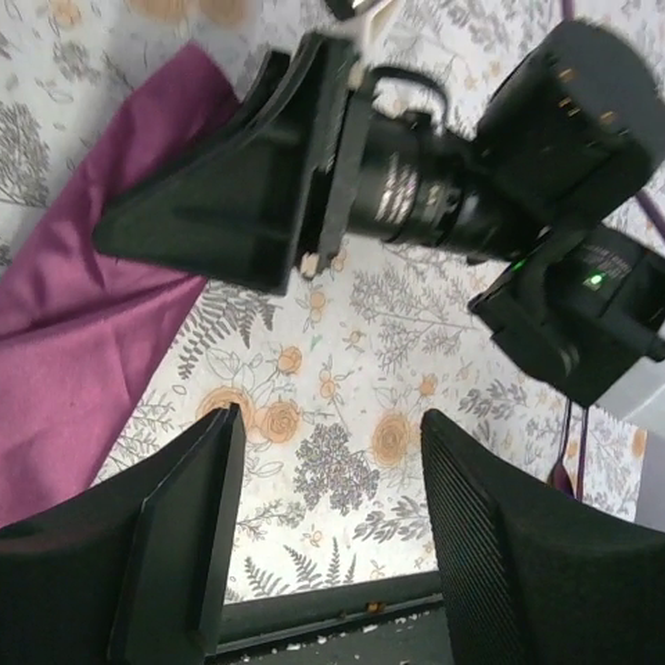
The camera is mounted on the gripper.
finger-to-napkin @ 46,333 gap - 178 mm.
